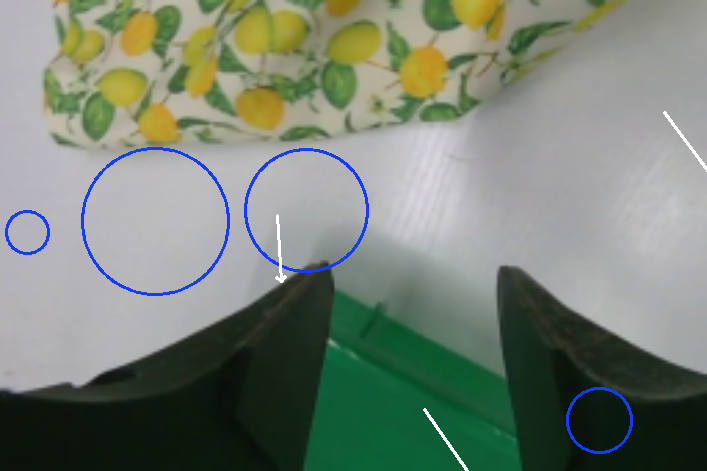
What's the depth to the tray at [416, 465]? Depth: 309 mm.
